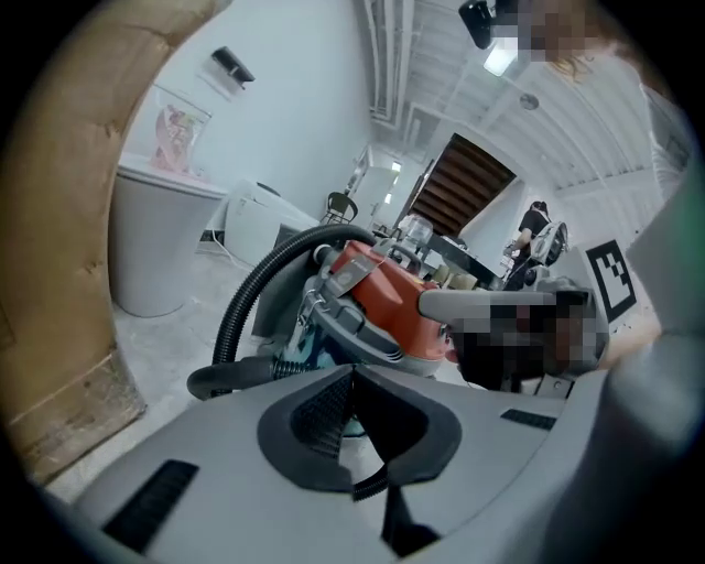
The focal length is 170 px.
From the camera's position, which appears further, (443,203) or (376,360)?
(443,203)

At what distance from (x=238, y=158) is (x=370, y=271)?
4.289ft

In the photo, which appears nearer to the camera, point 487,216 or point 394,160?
point 487,216

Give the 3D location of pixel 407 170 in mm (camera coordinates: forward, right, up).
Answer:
(3585, 1380, 2841)

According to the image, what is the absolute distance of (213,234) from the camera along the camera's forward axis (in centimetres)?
98.9

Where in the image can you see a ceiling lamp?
(501, 55)

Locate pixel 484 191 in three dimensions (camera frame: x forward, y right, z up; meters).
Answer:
(2.379, 2.459, 1.724)

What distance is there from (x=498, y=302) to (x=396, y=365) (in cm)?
15.0

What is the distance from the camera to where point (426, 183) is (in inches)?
114.76

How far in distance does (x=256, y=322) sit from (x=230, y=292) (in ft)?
1.115

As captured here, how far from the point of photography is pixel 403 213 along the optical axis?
3.685 meters

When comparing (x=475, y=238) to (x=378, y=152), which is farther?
(x=378, y=152)

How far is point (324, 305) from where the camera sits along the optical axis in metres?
0.244

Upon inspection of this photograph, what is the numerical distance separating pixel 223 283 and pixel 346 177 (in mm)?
2963

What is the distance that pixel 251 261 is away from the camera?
101.4 centimetres

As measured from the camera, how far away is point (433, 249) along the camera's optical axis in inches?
59.11

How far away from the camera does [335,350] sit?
0.743 feet

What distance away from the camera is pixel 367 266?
0.860ft
